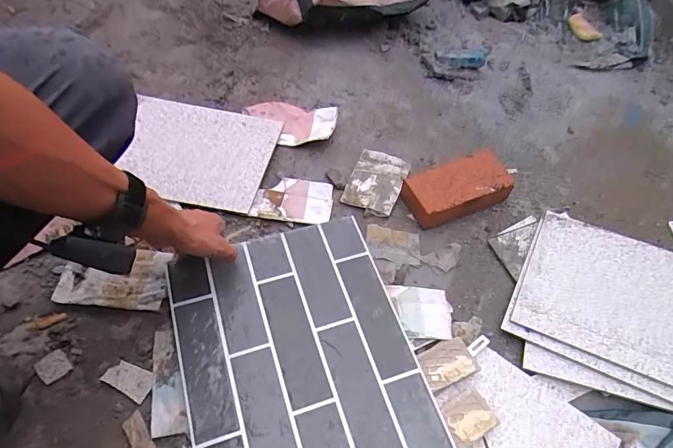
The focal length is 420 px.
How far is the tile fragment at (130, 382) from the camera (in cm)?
57.5
